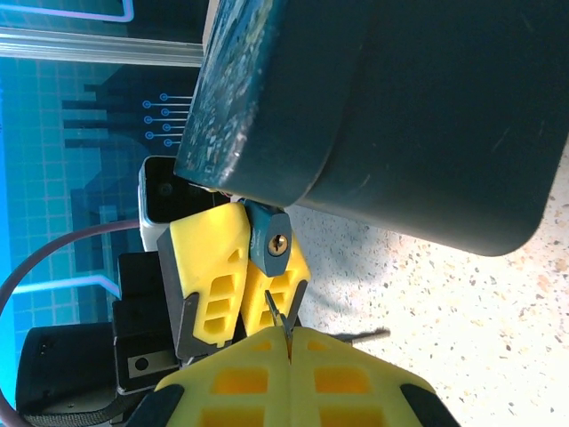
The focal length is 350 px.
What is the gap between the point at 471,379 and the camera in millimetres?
149

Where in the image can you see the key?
[277,313]

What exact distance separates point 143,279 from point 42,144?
714 mm

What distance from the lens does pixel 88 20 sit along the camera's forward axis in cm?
69.9

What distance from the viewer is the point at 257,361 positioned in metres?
0.07

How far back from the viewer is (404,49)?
7.6cm

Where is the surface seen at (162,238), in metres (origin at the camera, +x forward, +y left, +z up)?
(0.160, 0.057, -0.010)

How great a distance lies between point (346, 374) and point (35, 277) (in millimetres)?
800

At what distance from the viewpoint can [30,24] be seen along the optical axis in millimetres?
693

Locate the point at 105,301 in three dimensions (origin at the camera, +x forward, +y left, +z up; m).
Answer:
(0.718, 0.375, -0.174)

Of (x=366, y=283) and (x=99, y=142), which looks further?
(x=99, y=142)

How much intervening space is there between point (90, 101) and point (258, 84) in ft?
2.75

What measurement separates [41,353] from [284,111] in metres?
0.22

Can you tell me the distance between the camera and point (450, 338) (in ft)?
0.52

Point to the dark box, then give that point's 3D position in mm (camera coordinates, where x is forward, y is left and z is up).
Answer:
(400, 107), at (79, -26, 25)

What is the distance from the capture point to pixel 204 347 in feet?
0.50

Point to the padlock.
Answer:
[267,238]

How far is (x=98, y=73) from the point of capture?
76.9cm

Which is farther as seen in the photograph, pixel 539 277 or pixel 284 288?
pixel 284 288

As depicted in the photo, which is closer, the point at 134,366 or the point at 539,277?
the point at 539,277
